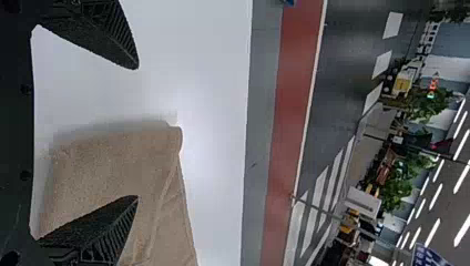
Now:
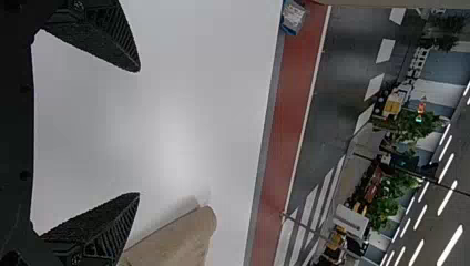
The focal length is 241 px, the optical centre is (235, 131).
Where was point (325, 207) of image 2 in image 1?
[336, 190]
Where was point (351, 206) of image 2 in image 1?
[364, 188]
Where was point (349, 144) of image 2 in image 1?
[358, 125]
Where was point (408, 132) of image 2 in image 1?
[420, 110]
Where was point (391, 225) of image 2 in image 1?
[406, 206]
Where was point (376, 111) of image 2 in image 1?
[385, 90]
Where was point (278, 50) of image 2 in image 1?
[277, 22]
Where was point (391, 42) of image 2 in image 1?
[399, 16]
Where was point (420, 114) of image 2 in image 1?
[432, 90]
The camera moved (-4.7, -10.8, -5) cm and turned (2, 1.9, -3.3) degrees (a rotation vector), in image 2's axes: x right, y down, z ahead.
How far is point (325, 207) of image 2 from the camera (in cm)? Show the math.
Match in image 1: (336, 190)
Lens distortion: small
With the camera's turn undone = (336, 190) rotated by (-2, -1.9, 3.3) degrees = (324, 204)
Disparity in y = 204 - 207 = -3 px, too small to triangulate
Depth by eye ≈ 625.6 cm
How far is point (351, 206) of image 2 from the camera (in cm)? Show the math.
Match in image 1: (364, 188)
Lens distortion: small
With the camera's turn undone = (364, 188) rotated by (-2, -1.9, 3.3) degrees = (351, 203)
Disparity in y = 203 - 206 = -3 px, too small to triangulate
Depth by eye ≈ 846.5 cm
